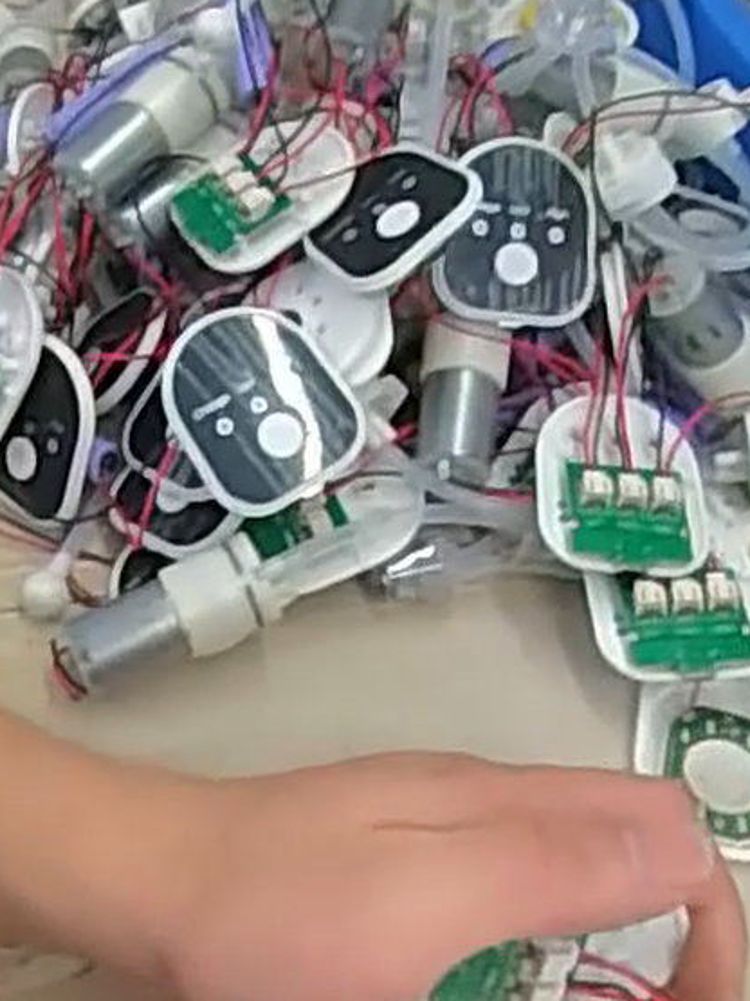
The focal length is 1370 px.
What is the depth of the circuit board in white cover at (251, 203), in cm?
42.5
